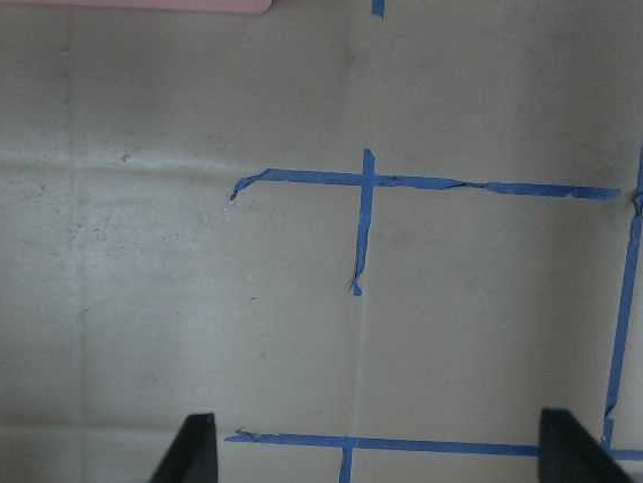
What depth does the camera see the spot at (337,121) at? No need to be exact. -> 44 cm
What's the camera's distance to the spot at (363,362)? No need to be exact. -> 48 cm
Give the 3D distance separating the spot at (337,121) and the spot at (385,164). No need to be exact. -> 6 cm
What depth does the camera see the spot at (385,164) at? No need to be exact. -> 45 cm
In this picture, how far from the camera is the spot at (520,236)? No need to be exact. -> 46 cm
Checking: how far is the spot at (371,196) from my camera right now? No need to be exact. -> 45 cm
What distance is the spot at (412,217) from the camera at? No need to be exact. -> 46 cm
